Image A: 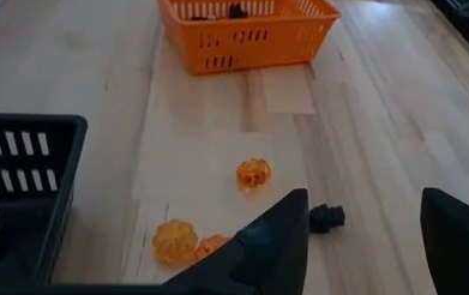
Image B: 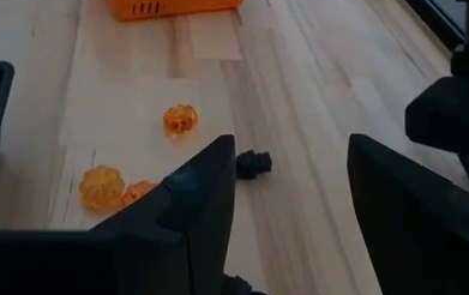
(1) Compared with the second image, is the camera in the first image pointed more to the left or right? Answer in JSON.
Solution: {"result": "left"}
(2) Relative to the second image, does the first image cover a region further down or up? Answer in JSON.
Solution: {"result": "up"}
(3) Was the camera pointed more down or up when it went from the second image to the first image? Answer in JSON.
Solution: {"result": "up"}
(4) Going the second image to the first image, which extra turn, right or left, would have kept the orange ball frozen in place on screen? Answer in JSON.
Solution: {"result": "right"}
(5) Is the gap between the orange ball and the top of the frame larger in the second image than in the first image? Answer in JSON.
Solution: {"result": "no"}
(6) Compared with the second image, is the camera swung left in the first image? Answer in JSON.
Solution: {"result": "yes"}
